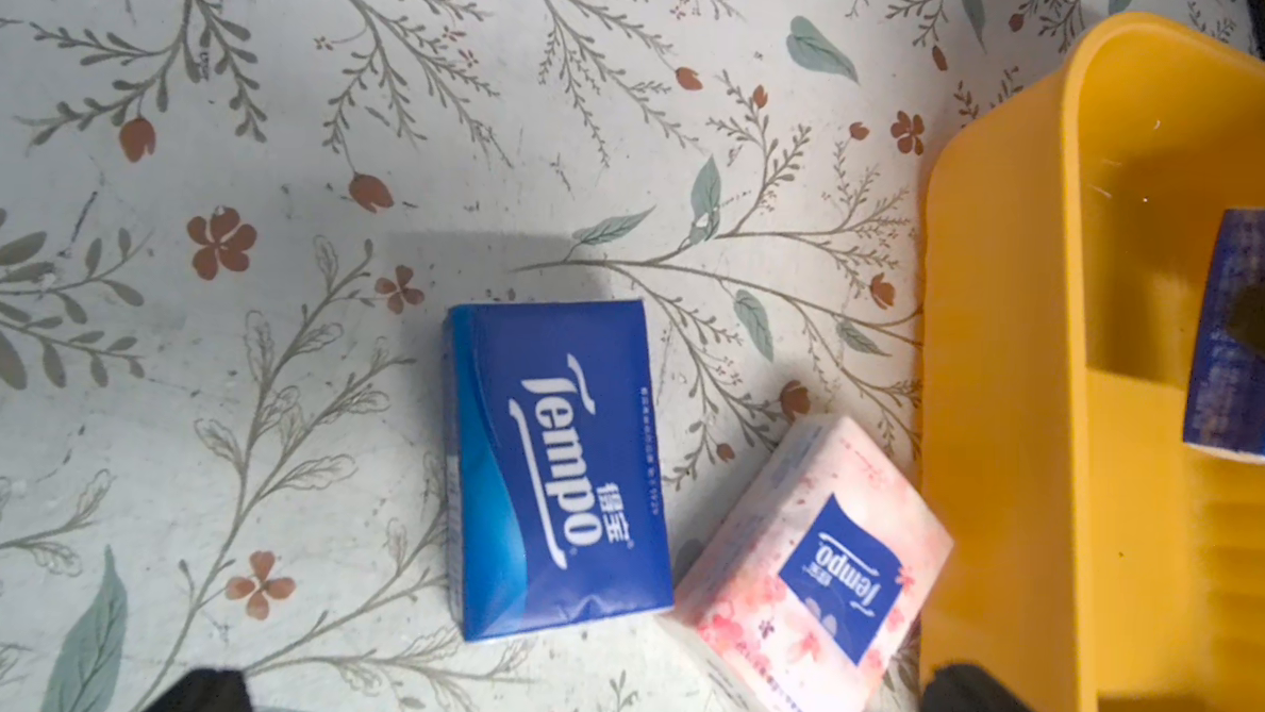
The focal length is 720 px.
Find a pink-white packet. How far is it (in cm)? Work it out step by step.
Pixel: (812, 586)
Edge pixels: (737, 699), (900, 472)
Size in the image = sqrt((900 - 737)^2 + (699 - 472)^2) = 279 px
Real size: about 7.4 cm
Depth = focal length * real size / size in the image = 720 * 7.4 / 279 = 19.1 cm
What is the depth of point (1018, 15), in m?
0.299
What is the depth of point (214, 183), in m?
0.183
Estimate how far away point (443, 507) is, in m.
0.189
